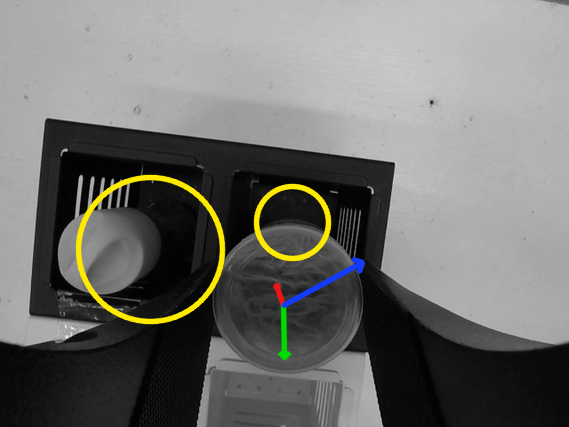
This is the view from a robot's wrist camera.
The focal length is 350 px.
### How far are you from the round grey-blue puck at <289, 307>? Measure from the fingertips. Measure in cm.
1.9 centimetres.

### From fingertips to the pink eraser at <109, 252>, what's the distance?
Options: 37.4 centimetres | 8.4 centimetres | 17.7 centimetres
8.4 centimetres

